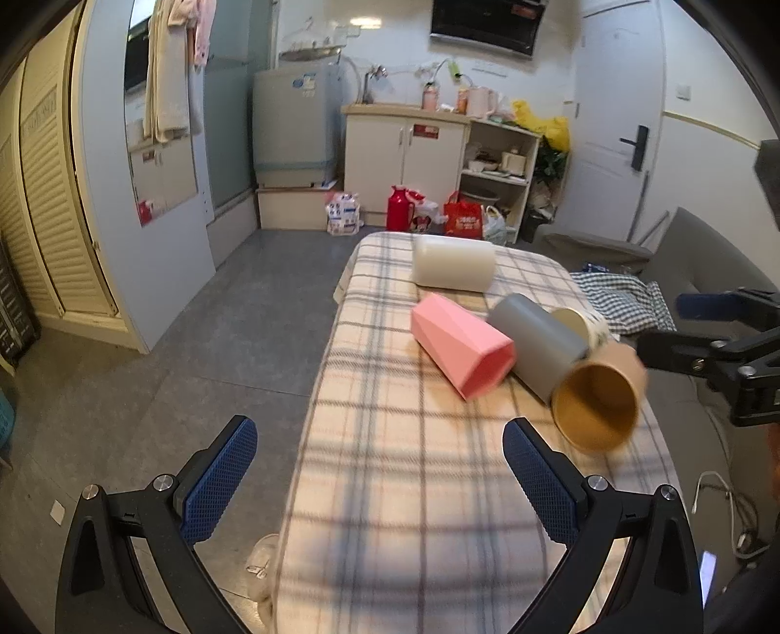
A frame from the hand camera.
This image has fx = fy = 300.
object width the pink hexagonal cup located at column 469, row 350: 5.6 cm
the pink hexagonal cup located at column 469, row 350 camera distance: 23.1 cm
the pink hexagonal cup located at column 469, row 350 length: 10.9 cm
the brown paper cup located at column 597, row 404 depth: 25.7 cm
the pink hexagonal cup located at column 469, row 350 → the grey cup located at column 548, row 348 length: 8.0 cm
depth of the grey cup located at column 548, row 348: 23.8 cm
